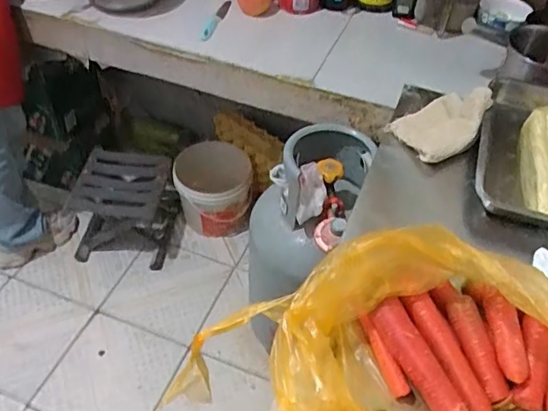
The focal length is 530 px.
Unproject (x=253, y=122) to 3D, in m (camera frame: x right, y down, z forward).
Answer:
(-0.057, -0.236, 1.492)

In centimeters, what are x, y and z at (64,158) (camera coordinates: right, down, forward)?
(-68.9, -15.6, 172.9)

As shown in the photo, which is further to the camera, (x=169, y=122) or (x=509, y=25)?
(x=169, y=122)

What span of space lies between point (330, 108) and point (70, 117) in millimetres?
903

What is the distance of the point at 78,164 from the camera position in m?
1.73

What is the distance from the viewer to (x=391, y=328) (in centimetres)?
59.8

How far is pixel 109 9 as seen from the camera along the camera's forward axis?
1168mm

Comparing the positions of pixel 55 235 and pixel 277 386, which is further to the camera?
pixel 55 235

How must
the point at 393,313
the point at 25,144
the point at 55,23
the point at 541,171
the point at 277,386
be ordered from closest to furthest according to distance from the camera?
the point at 277,386 → the point at 393,313 → the point at 541,171 → the point at 55,23 → the point at 25,144

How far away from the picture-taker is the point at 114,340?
149.5 centimetres

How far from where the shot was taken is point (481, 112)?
0.87 m

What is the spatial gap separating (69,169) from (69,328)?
0.55 m

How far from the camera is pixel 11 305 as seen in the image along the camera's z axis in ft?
5.14

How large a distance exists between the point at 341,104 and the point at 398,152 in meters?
0.24

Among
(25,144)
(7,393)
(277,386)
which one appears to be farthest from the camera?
(25,144)

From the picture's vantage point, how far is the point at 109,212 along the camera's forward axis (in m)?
1.54

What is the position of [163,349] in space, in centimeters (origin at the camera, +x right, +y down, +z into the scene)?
(-31.2, 40.7, 148.4)

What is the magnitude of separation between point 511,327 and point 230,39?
35.29 inches

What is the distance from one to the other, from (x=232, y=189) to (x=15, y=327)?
0.76 m

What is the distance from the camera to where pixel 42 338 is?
149.9 centimetres

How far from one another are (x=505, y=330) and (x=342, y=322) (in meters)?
0.18

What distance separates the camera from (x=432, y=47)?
45.62 inches

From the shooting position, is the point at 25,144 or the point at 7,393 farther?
the point at 25,144
